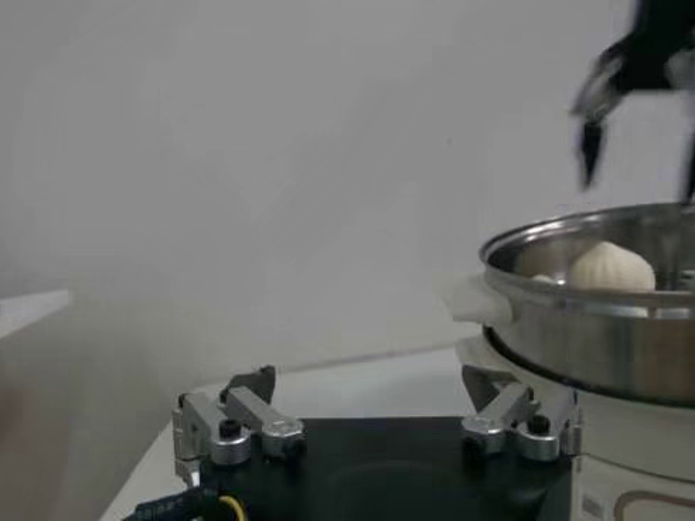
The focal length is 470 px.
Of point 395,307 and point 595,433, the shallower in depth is point 595,433.
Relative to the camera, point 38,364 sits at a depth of 77.6 cm.
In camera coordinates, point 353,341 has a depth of 75.9 cm.
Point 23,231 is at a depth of 72.4 cm.
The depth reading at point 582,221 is 50.1 cm.
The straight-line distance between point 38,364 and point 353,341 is 53.4 cm.
